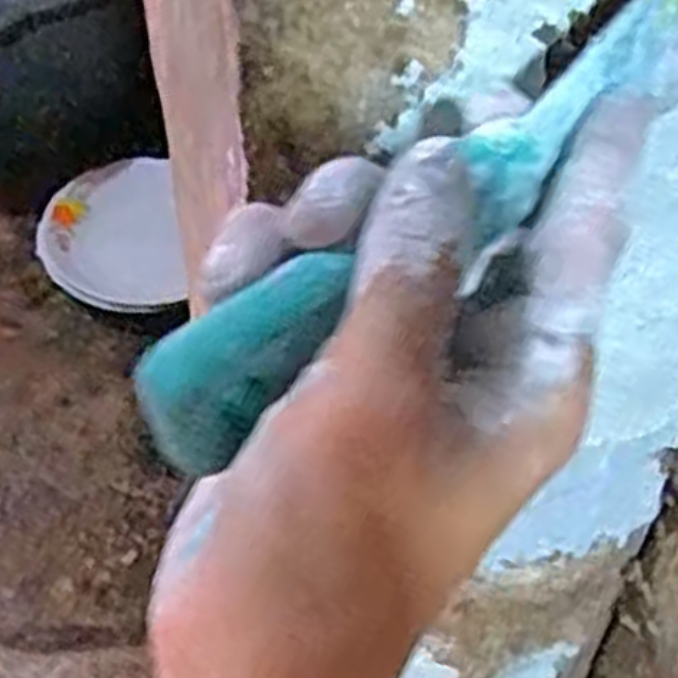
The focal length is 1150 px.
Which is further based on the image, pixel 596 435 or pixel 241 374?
pixel 596 435

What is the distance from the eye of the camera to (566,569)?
0.550m

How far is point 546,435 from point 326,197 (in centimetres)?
6.2

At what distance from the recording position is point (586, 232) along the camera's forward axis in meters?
0.234

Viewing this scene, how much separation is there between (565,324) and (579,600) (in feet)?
1.292

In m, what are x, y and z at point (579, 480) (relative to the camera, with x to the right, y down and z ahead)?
(0.101, 0.059, 0.481)

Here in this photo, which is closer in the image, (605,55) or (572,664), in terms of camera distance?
(605,55)

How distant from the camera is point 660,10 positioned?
26.3 cm

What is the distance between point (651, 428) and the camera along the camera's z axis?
46.3 centimetres

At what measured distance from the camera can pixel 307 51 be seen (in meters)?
0.275

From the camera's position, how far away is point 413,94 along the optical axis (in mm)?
291

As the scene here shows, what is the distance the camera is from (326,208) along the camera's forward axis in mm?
222

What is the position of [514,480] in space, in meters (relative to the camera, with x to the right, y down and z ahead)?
(0.032, 0.026, 0.210)

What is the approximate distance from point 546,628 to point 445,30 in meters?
0.402

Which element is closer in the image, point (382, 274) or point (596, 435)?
point (382, 274)

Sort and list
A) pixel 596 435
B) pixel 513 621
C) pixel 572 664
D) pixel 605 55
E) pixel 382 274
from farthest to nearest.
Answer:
pixel 572 664
pixel 513 621
pixel 596 435
pixel 605 55
pixel 382 274

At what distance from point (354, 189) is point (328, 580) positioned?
0.077 meters

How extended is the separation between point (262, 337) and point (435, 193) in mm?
43

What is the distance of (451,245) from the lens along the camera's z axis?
0.210 metres

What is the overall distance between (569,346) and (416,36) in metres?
0.099

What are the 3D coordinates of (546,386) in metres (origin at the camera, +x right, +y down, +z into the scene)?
(0.039, 0.009, 0.213)

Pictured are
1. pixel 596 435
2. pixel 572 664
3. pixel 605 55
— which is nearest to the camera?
pixel 605 55

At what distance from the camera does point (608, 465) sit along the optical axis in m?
0.478
